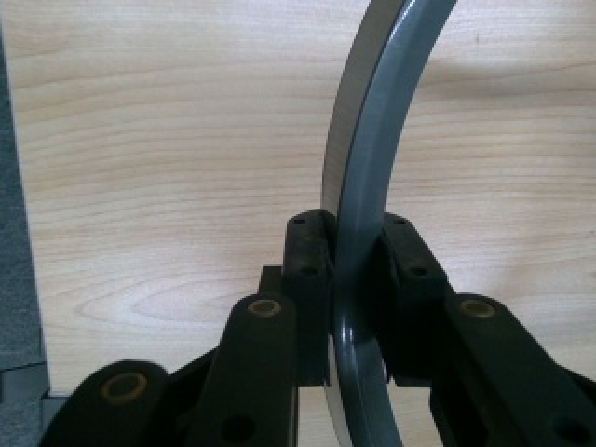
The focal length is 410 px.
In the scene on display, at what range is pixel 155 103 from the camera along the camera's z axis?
20.6cm

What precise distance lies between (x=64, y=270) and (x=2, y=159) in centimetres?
72.8

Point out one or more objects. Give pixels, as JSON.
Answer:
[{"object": "grey ring", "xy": [382, 120]}]

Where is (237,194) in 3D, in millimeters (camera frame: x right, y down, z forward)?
(-32, -15, 218)

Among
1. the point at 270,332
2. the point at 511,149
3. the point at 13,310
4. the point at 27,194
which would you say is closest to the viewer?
the point at 270,332

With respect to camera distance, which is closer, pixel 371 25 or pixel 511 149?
pixel 371 25

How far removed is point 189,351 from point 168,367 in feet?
0.049

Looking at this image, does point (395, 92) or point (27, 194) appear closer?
point (395, 92)

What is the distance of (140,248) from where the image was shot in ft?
0.710

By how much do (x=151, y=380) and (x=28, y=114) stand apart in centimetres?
19.6

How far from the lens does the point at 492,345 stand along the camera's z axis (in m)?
0.063

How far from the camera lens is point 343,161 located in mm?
86

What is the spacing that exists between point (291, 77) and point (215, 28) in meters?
0.045

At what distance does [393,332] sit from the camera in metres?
0.080

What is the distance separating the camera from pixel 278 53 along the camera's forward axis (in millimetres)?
209

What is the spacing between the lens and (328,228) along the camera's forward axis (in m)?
0.096

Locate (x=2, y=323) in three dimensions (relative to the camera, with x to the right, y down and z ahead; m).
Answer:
(-0.594, 0.201, 0.819)

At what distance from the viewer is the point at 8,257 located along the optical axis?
31.58 inches
